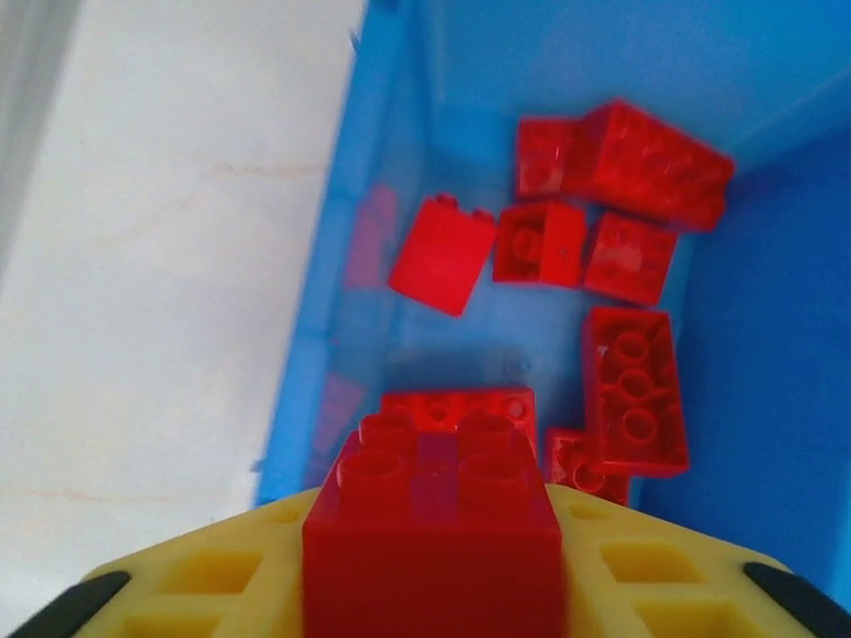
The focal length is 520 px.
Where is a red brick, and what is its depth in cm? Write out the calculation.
Location: (432, 525)
Edges: (305, 526), (559, 526)
Apparent size = 559 − 305 = 254 px
Real size ≈ 3.1 cm
Distance = focal length × real size ÷ apparent size = 520 × 3.1 ÷ 254 = 6.3 cm
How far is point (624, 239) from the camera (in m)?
0.213
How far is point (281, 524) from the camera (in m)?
0.076
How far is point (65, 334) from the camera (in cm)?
24.4
